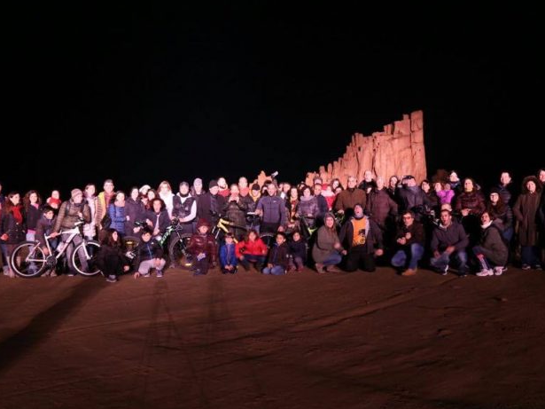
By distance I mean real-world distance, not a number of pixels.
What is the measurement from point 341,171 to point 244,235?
55.3ft

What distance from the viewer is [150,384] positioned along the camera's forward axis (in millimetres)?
4158

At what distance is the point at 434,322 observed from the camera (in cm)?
585

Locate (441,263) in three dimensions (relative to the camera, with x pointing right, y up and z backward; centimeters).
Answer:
(329, -115, -894)

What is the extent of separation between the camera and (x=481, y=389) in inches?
153

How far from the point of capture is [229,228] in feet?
35.2

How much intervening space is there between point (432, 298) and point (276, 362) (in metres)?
3.45

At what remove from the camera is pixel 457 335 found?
209 inches

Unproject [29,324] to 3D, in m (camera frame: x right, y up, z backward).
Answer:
(-3.27, -1.61, -6.13)

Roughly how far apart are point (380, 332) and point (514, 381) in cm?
170

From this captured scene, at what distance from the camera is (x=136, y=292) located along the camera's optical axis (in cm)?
806

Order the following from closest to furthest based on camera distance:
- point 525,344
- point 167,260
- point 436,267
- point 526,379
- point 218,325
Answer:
point 526,379
point 525,344
point 218,325
point 436,267
point 167,260

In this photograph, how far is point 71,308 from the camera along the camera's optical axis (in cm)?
696

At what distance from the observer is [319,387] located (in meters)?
4.04

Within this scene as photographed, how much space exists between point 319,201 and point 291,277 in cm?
263

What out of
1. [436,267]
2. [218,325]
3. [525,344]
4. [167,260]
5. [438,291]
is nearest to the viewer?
[525,344]

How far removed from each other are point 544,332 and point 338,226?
6.08 meters

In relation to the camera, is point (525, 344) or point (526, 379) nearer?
point (526, 379)

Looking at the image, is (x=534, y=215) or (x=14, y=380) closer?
(x=14, y=380)

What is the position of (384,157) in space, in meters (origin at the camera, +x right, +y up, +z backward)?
(4.81, 2.02, -19.82)

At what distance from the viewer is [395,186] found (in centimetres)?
1211

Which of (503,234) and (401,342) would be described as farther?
(503,234)

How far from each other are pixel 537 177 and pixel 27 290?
1017 centimetres
